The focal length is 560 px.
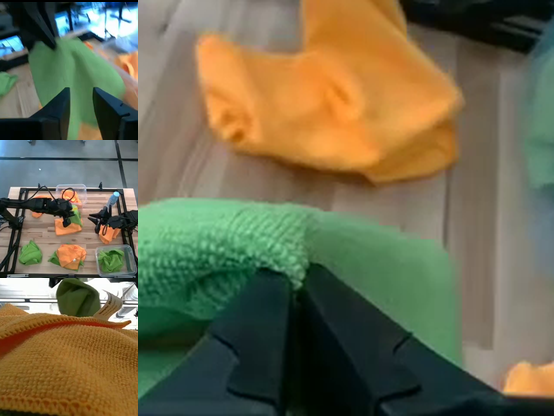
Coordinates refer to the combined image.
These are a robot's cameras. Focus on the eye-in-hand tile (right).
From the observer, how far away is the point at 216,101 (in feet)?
1.44

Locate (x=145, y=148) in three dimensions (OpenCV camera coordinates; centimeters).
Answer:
(-15.7, -4.7, 42.1)

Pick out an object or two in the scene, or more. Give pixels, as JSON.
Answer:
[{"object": "green towel", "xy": [239, 278]}]

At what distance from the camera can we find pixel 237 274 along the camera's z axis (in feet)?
0.33

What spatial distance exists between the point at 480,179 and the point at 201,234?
1.366 ft

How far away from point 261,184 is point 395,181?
109 mm

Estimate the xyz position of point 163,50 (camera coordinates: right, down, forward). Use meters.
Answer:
(-0.159, -0.137, 0.468)

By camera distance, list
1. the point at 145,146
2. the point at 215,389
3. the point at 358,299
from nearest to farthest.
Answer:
the point at 215,389 → the point at 358,299 → the point at 145,146

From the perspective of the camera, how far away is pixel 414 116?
17.70 inches

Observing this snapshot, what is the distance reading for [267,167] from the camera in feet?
1.45

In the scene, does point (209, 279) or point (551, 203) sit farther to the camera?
point (551, 203)

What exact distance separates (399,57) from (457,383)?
41.1 cm

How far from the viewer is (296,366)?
91 millimetres

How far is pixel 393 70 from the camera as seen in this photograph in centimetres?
45.3

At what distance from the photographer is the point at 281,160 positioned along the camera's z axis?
17.69 inches

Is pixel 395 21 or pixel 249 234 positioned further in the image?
pixel 395 21

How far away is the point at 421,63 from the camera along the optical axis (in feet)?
1.49
